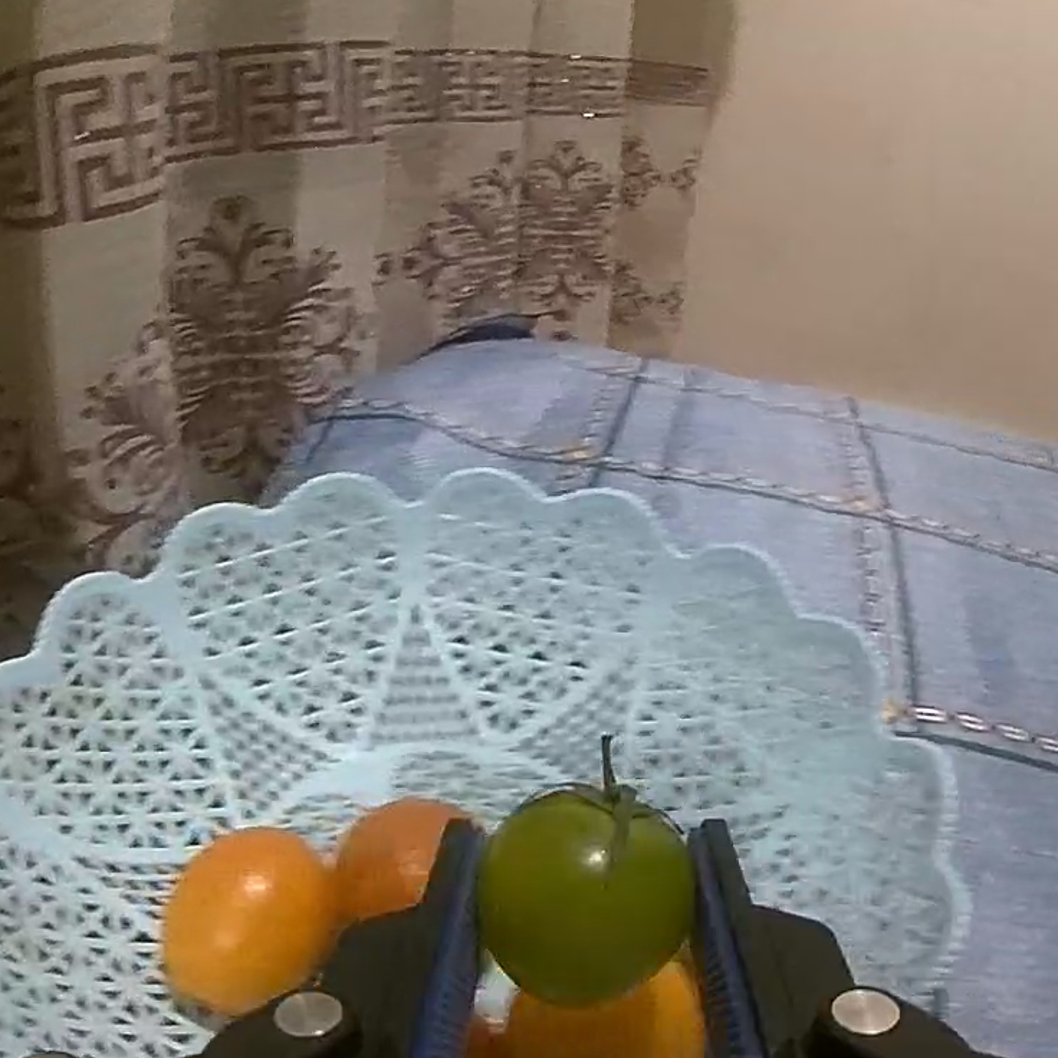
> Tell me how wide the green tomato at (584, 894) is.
1.1 in.
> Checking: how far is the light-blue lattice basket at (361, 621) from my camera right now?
9.9 in.
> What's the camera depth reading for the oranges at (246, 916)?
6.4 in.
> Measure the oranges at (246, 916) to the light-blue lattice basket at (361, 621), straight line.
4.2 in.
